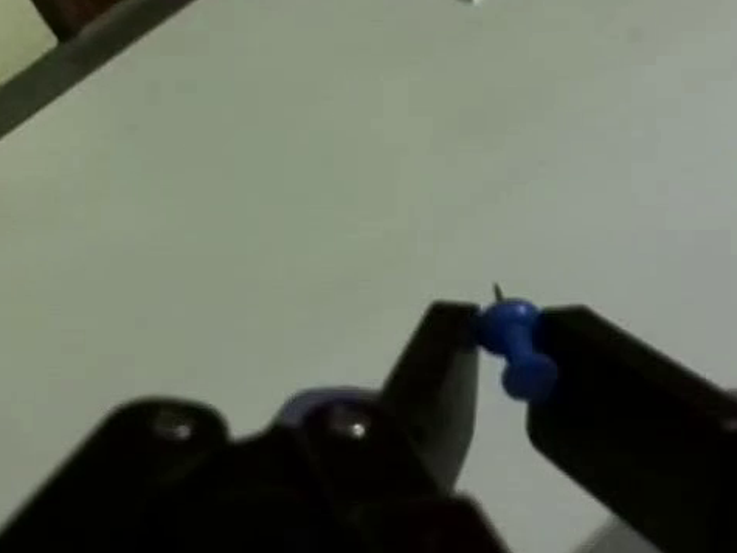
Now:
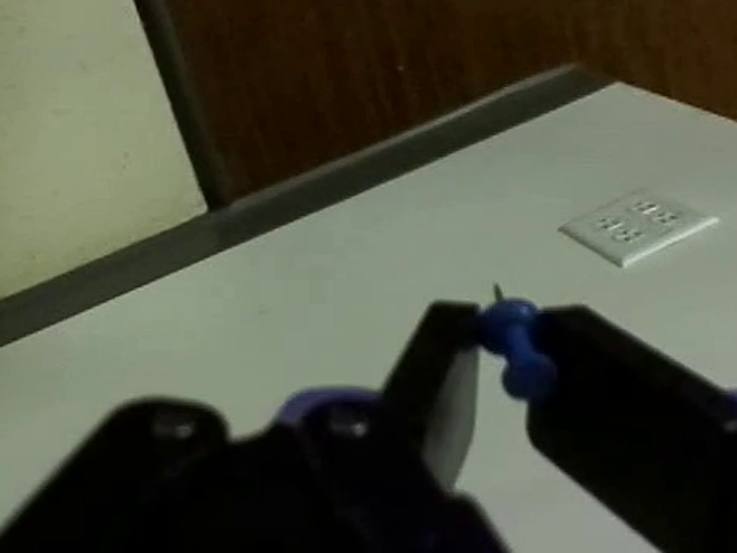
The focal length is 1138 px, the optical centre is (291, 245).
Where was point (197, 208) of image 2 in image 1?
[47, 42]
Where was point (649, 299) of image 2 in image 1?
[505, 26]
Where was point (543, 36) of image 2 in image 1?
out of view
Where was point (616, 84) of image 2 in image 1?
out of view
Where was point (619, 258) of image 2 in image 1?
out of view
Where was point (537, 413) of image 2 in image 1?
on the gripper
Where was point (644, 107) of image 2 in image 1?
out of view
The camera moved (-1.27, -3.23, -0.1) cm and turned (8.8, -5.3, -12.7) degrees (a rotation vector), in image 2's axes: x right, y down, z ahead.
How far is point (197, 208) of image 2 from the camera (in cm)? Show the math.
Same point in image 1: (47, 42)
Lens distortion: small
Without the rotation = (47, 42) rotated by (-8.8, 5.3, 12.7) degrees = (188, 184)
Shift in y = 184 − 208 = -24 px
Pixels from centre = 184 − 245 = -61 px
Depth = (focal length × move down − pixels from centre × move ahead) / shift = (1138 × (-3.23) − (-61) × (-0.1)) / (-24) = (-3675.74 − 6.1) / (-24) = -3681.84 / (-24) = 153.4 cm
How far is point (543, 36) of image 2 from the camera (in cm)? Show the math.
Same point in image 1: out of view, so can't triangulate
Estimated depth ≈ 165.8 cm
